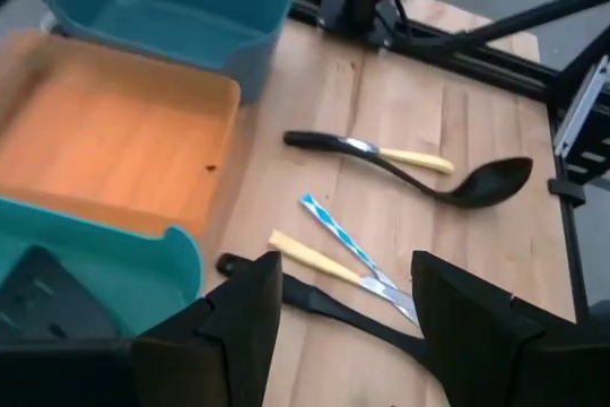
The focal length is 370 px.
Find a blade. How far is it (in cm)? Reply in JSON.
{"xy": [373, 284], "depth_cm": 41.7}
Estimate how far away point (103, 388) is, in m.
0.04
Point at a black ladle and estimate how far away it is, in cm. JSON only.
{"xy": [494, 182], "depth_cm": 47.0}
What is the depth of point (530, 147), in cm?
57.8
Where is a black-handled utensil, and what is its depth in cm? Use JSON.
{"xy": [303, 295], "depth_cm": 37.6}
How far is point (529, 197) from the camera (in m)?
0.53
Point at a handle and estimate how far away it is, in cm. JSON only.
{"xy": [430, 162], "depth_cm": 50.9}
